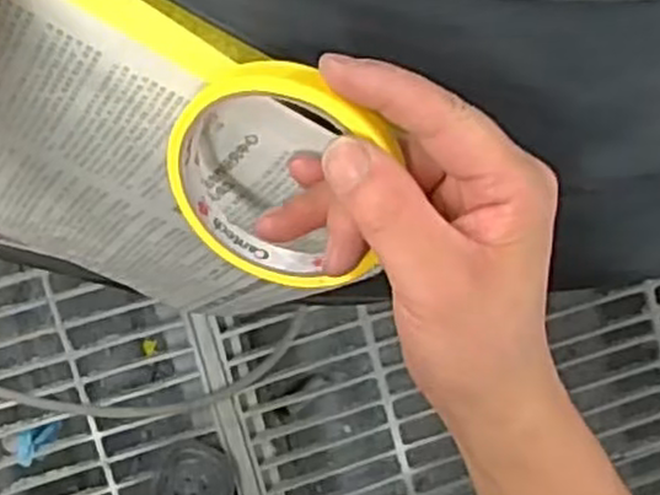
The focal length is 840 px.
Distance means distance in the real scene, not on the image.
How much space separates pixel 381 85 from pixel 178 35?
75 mm

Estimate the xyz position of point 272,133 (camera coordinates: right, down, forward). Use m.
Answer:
(-0.024, -0.046, 0.349)

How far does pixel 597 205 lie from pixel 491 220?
0.337 feet

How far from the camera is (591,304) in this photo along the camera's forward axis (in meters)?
1.476

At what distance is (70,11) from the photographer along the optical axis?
30.1 centimetres

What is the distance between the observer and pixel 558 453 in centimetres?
33.1

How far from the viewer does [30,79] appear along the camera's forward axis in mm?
329

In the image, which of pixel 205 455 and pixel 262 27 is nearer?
pixel 262 27

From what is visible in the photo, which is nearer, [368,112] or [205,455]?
[368,112]

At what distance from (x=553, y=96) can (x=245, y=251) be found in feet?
0.441

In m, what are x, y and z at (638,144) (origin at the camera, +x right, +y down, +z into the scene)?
(0.124, -0.041, 0.372)

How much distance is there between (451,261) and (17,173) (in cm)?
22.1

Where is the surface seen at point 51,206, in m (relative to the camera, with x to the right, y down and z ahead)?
(-0.142, -0.021, 0.419)

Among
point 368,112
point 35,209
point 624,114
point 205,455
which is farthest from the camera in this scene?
point 205,455

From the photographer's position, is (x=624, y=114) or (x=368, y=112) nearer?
(x=368, y=112)

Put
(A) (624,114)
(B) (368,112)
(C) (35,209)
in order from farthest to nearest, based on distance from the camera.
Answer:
(C) (35,209) → (A) (624,114) → (B) (368,112)

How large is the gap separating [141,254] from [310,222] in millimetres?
157

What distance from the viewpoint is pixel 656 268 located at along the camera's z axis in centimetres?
44.8

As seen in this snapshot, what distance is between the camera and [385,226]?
29.3 centimetres

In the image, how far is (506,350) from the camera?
12.32 inches

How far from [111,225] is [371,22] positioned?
0.592 ft

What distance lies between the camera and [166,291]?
48.2 centimetres

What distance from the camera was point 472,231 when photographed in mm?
308
